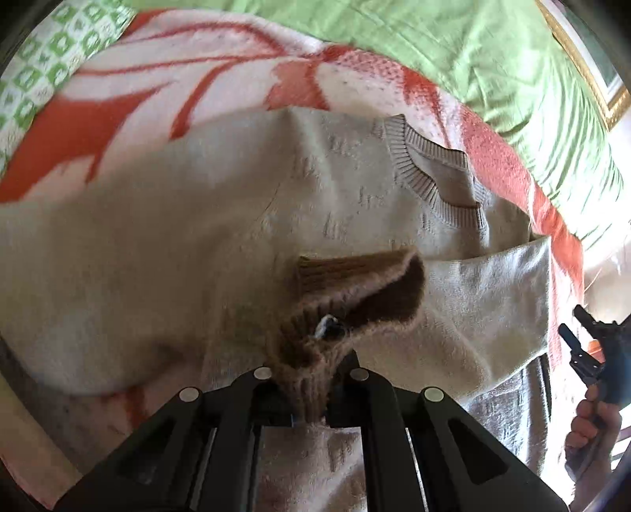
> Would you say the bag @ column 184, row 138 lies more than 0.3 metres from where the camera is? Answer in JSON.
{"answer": null}
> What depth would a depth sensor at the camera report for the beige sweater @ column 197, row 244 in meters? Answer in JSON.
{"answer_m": 0.139}
